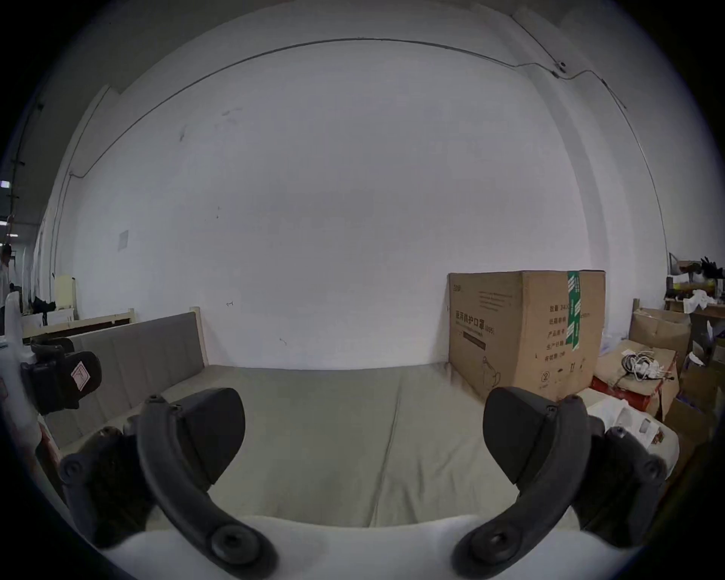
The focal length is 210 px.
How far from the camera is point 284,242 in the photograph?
1.109 meters

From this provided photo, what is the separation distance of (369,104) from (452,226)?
3.197 ft

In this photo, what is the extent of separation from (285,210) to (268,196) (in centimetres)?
15.1

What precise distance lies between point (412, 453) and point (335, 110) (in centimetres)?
175.6

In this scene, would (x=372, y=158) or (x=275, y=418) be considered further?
(x=372, y=158)

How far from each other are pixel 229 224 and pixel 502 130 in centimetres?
197.8

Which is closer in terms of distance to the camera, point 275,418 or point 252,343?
point 275,418

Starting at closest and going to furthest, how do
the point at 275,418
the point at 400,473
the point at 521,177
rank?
the point at 400,473 < the point at 275,418 < the point at 521,177

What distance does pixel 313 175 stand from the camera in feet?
3.582

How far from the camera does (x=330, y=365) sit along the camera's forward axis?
113.3cm

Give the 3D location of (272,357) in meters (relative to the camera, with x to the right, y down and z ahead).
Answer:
(-0.523, 0.391, 1.133)

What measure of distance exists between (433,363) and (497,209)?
1009 millimetres

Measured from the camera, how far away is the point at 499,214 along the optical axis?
1.091 metres

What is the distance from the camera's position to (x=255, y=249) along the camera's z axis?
1.109m

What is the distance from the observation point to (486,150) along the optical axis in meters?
1.062

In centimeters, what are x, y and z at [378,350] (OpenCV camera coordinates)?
(8.7, 33.0, 113.2)

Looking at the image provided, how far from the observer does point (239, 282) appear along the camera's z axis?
1117 mm

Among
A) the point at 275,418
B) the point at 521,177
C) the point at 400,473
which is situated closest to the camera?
the point at 400,473

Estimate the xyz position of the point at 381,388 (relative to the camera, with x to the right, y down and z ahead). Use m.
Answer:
(0.086, 0.434, 0.884)

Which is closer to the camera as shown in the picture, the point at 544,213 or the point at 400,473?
the point at 400,473

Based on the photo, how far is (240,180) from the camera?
42.79 inches

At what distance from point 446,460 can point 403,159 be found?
4.520 ft

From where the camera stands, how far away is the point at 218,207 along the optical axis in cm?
109.3
